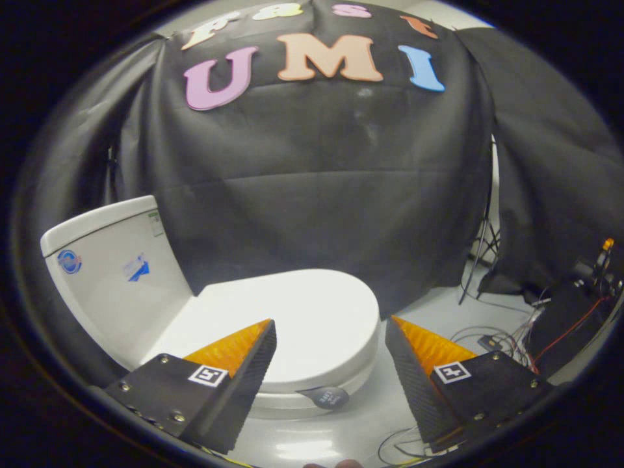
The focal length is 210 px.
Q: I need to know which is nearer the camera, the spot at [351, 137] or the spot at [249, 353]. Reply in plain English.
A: Pretty sure it's the spot at [249, 353].
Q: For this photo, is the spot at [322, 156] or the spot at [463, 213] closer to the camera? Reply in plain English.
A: The spot at [322, 156] is the nearer one.
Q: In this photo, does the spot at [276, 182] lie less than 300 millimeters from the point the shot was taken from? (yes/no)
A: No.
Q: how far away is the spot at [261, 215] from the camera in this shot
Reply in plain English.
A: About 594 millimeters from the camera.
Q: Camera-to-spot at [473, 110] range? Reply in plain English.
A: Its depth is about 497 millimeters.
